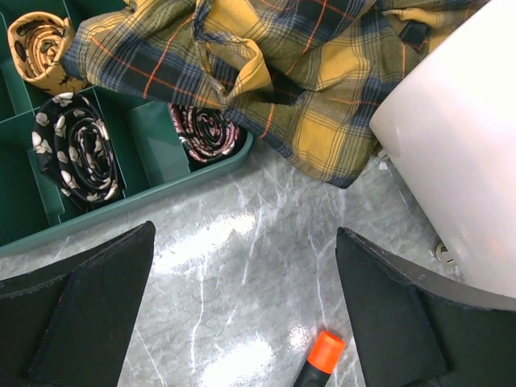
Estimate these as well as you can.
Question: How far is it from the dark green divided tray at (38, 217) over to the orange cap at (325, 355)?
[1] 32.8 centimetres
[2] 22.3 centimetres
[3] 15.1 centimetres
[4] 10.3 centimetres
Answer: [1]

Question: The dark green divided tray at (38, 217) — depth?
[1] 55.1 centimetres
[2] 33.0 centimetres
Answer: [2]

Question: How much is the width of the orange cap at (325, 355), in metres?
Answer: 0.026 metres.

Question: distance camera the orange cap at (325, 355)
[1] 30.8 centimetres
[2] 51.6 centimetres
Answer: [1]

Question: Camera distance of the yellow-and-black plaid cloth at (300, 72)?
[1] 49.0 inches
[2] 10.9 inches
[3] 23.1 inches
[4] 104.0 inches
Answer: [2]

